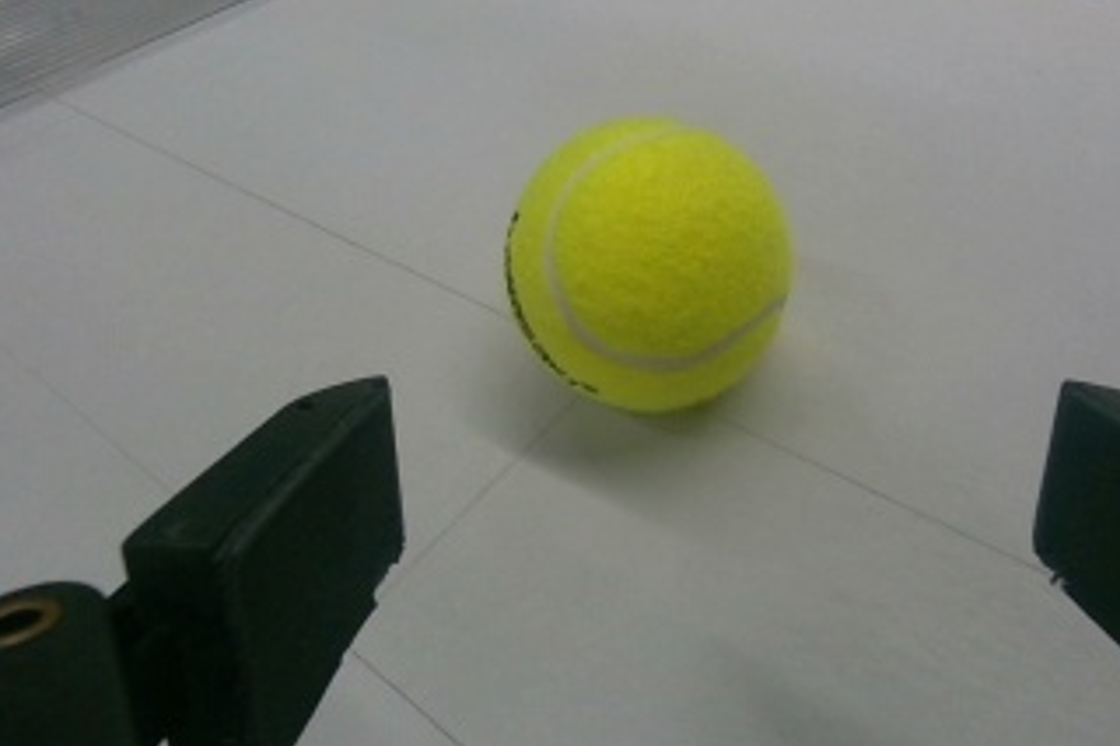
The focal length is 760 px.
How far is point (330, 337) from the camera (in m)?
0.224
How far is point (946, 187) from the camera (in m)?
0.248
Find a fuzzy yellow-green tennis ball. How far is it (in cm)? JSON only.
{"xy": [649, 246], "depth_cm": 14.8}
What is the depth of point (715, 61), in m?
0.324
